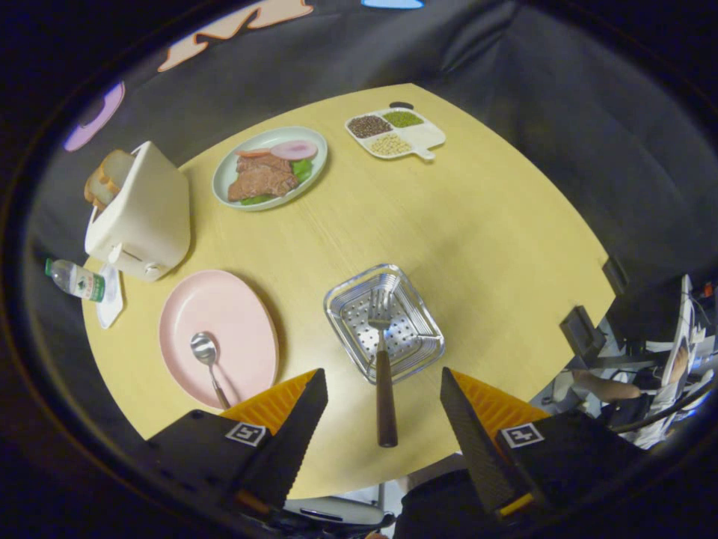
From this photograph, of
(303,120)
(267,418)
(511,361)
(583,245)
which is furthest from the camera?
(303,120)

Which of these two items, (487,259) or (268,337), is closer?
(268,337)

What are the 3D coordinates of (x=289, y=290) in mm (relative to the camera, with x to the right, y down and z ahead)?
(-93, 31, 319)

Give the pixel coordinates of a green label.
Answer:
[75,279]

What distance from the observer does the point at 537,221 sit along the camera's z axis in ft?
1.12

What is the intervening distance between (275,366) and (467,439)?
0.815 ft

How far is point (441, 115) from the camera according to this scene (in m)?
0.45

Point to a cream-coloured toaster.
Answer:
(140, 213)

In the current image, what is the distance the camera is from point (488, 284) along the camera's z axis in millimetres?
308

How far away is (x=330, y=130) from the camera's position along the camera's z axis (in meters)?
0.42

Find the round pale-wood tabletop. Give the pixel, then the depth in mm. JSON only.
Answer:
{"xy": [492, 224], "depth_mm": 341}

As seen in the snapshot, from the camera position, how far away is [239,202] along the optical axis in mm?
341

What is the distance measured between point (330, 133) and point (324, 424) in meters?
0.57

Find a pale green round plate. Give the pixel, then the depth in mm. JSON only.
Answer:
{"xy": [227, 168], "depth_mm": 372}

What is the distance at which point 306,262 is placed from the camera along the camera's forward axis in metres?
0.33

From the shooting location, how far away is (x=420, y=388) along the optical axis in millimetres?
268

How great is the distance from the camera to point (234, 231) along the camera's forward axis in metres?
0.35

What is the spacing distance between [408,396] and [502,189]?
1.373 feet

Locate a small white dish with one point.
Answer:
[109,300]

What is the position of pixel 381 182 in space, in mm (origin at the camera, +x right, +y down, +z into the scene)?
(33, -163, 374)

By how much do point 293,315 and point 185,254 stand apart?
0.735 feet

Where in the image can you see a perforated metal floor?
(384, 322)

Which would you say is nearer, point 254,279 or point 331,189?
point 254,279
